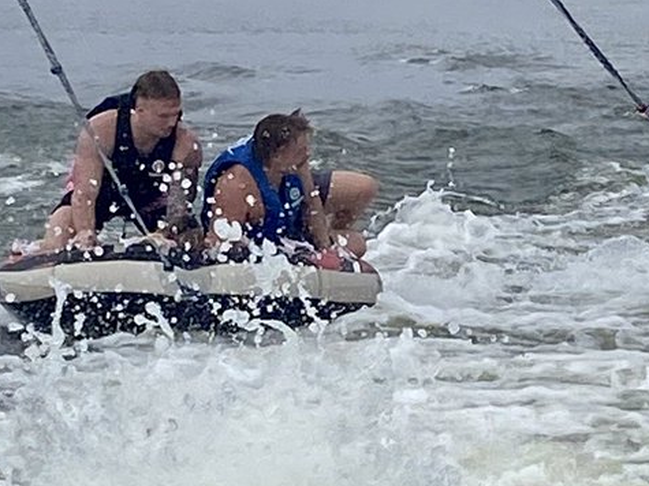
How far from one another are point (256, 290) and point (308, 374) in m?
2.65

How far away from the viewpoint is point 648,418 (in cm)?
717

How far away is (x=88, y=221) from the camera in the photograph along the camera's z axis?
937 centimetres

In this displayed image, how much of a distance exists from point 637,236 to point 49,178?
5415mm

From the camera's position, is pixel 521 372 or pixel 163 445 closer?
pixel 163 445

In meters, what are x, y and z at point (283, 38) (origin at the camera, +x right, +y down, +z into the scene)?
(-0.94, -4.73, 38.63)

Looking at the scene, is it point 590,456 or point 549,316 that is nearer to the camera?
point 590,456

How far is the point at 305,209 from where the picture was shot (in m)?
9.32

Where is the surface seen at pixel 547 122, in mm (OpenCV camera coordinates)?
(2584, -1405, 19182)

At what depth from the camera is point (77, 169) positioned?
9.51 metres

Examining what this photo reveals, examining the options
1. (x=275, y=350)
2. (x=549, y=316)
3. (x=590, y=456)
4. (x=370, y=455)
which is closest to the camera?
(x=370, y=455)

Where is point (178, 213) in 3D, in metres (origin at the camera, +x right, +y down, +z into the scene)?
(-0.80, -0.16, 9.25)

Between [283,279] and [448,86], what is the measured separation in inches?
612

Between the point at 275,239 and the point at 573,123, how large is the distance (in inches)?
412

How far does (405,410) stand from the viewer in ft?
23.4

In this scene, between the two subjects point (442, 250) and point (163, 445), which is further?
point (442, 250)

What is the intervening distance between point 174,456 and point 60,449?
526mm

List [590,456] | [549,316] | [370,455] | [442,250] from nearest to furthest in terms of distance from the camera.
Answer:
[370,455], [590,456], [549,316], [442,250]

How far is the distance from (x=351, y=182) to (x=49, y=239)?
184 cm

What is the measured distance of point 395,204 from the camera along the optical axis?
13462 millimetres

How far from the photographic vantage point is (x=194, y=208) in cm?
939

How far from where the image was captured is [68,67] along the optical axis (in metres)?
31.1

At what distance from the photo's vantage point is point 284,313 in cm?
892
